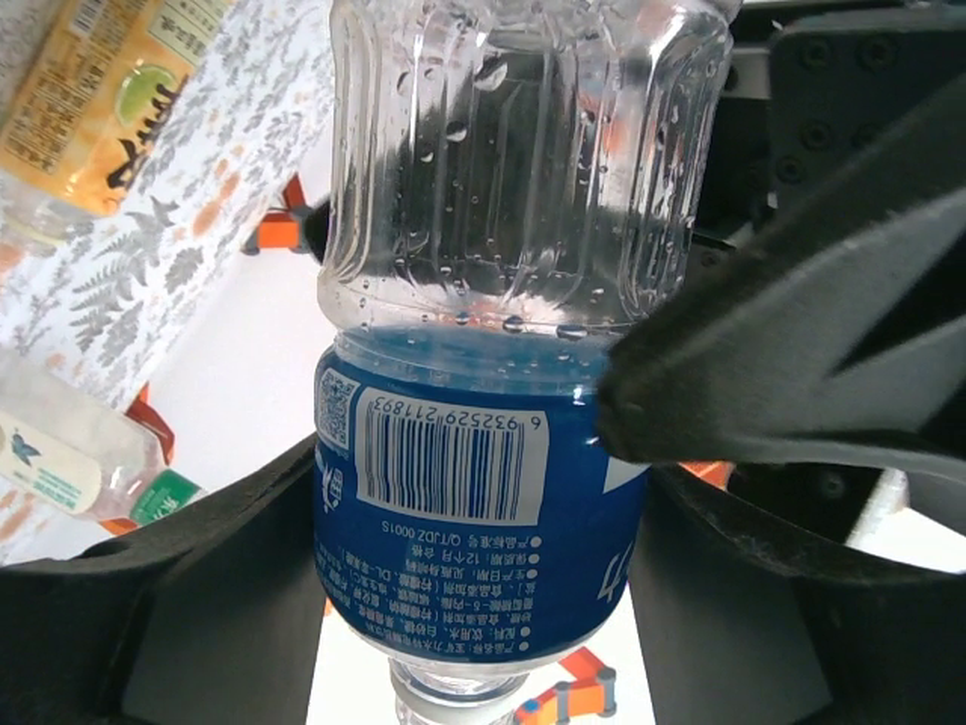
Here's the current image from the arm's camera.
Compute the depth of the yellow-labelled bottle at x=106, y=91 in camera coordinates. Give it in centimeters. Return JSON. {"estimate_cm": 30.5}
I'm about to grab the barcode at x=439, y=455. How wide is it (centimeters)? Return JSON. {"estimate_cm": 1.7}
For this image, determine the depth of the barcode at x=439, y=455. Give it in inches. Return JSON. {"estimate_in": 3.2}
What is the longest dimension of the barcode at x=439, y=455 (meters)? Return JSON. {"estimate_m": 0.028}
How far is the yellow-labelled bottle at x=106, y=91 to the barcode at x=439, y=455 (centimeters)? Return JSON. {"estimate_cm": 33.0}
